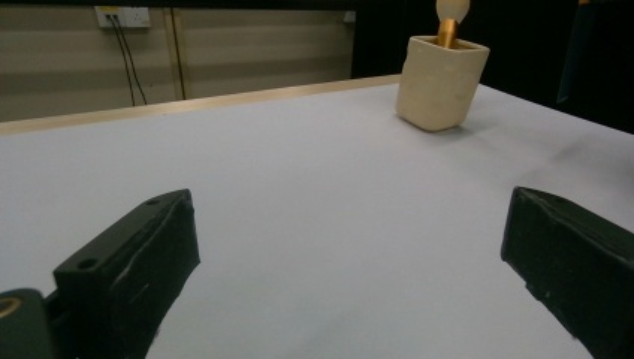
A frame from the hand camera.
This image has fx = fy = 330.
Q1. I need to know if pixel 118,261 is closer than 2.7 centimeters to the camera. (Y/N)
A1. N

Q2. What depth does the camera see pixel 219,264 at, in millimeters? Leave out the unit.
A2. 226

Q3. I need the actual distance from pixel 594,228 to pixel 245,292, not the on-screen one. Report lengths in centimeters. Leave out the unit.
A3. 18.6

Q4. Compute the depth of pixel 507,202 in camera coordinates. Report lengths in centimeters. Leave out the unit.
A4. 31.6

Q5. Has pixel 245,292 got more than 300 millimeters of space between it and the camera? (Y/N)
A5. N

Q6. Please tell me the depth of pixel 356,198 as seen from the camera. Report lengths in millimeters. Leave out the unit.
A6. 303

